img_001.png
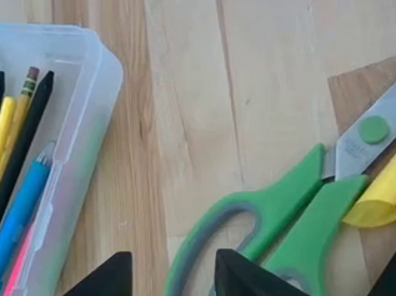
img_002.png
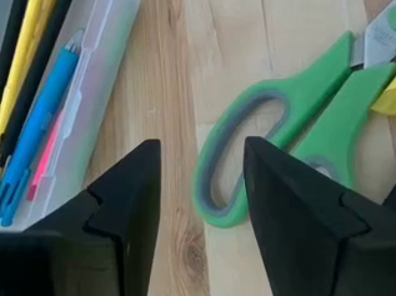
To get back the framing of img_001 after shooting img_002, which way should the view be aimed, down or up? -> up
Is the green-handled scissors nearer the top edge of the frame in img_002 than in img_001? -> yes
